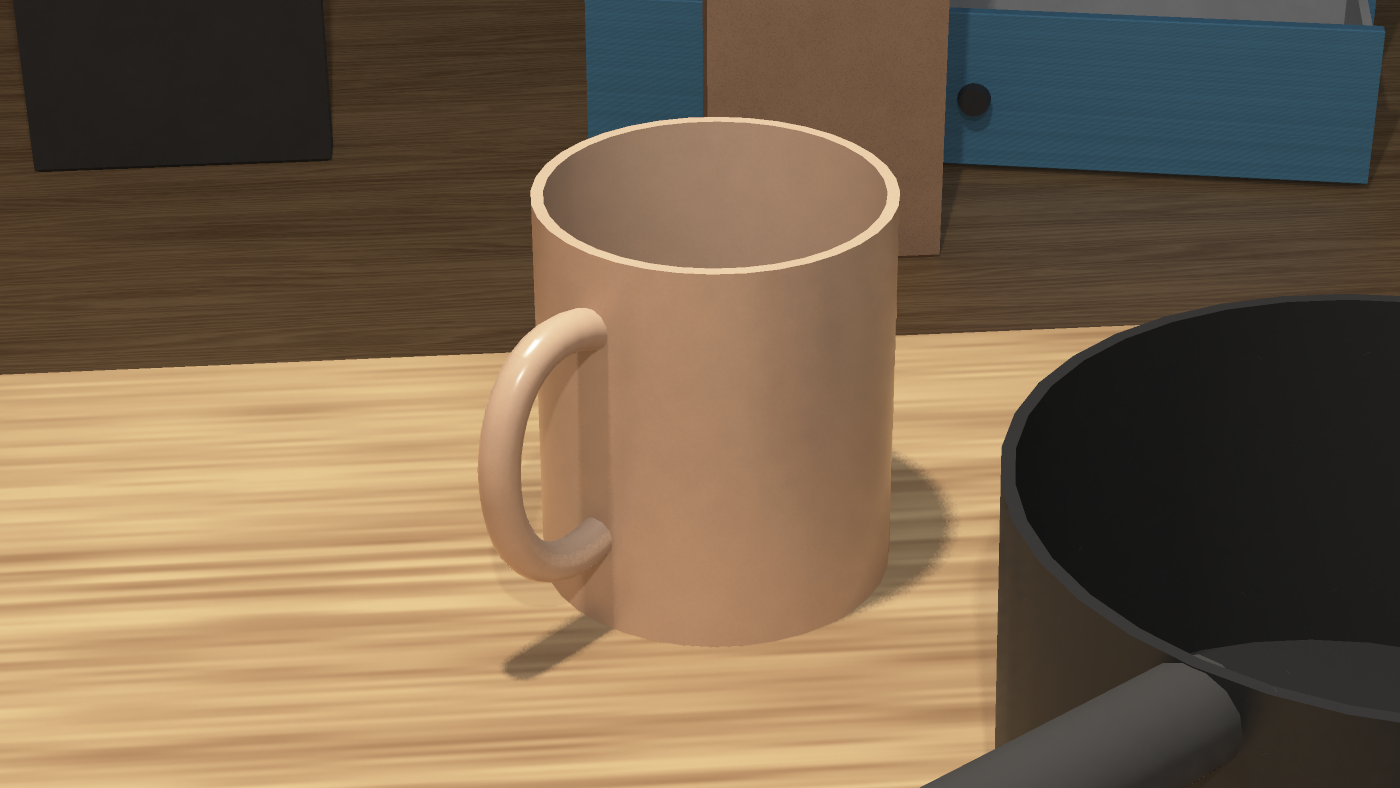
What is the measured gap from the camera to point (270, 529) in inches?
29.70

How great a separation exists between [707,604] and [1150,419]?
11.8 cm

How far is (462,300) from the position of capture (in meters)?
2.23

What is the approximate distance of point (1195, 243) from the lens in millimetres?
2315

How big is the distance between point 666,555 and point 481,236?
165.4 cm

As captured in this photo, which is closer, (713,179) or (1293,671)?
(1293,671)

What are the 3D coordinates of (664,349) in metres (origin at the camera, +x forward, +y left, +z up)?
(0.668, 0.008, 0.010)

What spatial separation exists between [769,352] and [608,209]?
0.08 metres

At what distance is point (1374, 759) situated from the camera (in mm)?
520

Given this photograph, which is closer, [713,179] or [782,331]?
[782,331]

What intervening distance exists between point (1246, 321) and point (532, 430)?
0.732ft

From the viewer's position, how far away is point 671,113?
2442 mm

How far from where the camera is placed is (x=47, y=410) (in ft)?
2.66

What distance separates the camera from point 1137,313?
2210 millimetres

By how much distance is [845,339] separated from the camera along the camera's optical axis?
0.68m

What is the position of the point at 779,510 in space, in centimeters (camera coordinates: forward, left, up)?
(69.0, -1.9, -2.8)

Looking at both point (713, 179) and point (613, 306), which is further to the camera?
point (713, 179)
